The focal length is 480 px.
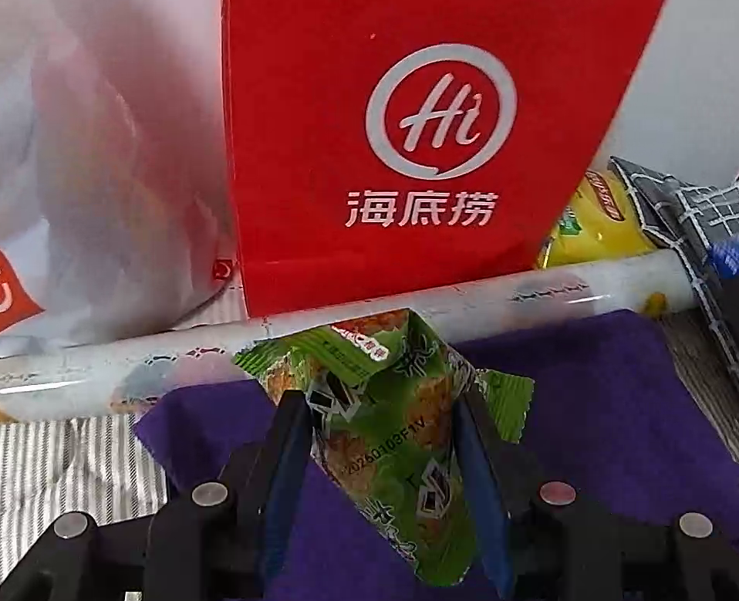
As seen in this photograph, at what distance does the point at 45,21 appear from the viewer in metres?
0.15

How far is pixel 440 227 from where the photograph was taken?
11.76 inches

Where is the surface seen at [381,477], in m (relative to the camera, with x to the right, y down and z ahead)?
(0.003, 0.044, 0.111)

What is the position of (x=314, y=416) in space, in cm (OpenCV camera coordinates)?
(-1.4, 2.9, 11.3)

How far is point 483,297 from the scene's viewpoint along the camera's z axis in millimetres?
301

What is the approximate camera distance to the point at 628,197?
16.53 inches

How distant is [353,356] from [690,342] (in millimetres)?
388

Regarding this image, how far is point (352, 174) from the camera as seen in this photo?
25.6cm

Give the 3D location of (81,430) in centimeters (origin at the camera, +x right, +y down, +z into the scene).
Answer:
(-18.0, 8.2, 25.0)

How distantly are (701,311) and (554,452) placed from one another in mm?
253

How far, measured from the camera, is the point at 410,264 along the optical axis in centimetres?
31.8

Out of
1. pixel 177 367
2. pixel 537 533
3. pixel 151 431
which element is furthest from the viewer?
pixel 177 367

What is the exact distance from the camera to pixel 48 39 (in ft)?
0.50

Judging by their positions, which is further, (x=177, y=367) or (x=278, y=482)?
(x=177, y=367)

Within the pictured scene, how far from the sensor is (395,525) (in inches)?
4.57

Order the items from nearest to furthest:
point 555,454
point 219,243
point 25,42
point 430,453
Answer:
point 430,453
point 25,42
point 555,454
point 219,243

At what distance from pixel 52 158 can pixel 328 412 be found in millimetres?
168

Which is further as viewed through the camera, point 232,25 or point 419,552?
point 232,25

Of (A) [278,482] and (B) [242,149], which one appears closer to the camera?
(A) [278,482]

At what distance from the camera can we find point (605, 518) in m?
0.07

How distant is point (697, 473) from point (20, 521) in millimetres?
430

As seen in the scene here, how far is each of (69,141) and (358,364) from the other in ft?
0.57

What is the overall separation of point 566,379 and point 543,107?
7.15 inches
